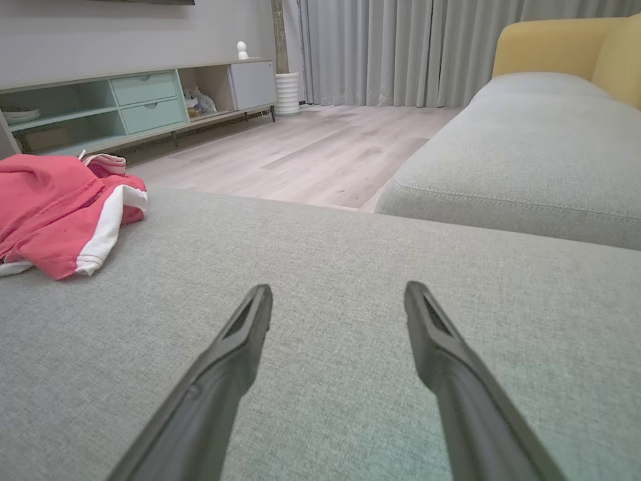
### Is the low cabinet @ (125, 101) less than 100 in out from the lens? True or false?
true

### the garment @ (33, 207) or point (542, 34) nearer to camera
The garment @ (33, 207) sits closer.

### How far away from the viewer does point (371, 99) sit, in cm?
Around 358.2 cm.

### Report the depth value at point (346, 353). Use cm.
That's 16.9 cm.

